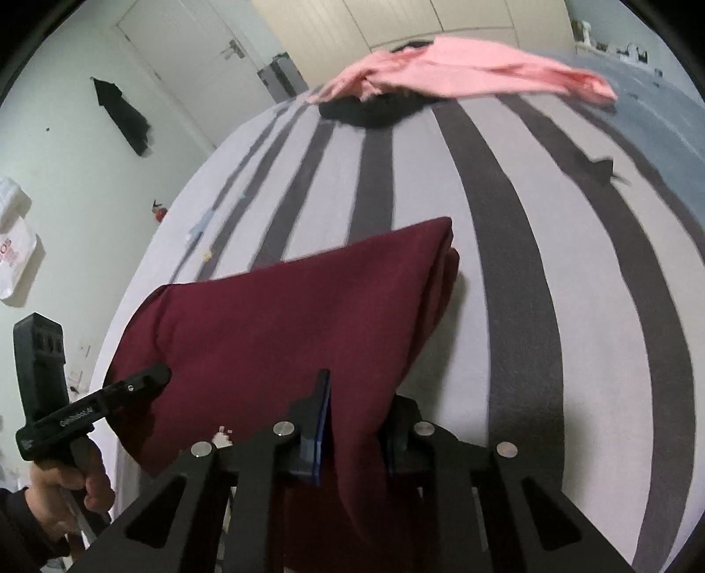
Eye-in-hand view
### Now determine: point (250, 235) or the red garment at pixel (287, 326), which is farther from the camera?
point (250, 235)

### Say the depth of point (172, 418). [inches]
6.5 inches

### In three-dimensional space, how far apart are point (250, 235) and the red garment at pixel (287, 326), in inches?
6.7 inches

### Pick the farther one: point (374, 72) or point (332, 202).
point (374, 72)

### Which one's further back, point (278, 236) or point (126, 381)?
point (278, 236)

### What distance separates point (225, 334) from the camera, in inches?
7.3 inches

